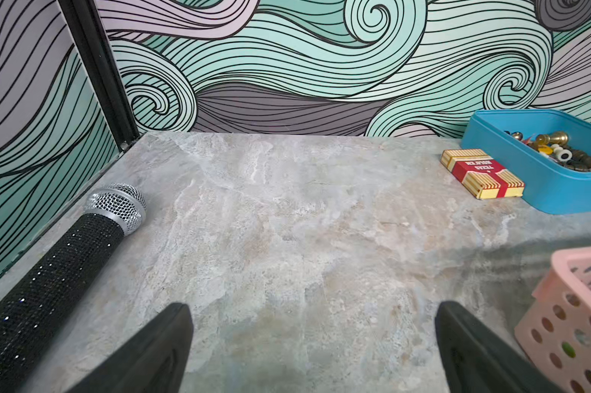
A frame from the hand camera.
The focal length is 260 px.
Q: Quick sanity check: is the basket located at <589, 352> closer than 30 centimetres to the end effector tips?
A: Yep.
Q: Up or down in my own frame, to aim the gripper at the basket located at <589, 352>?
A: Down.
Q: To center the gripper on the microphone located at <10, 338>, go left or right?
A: Left.
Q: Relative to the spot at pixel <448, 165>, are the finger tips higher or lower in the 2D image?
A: Lower.
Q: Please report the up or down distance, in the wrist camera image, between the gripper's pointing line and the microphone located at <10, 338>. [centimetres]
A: Down by 7.0 centimetres.
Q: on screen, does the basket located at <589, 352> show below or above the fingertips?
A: Below.
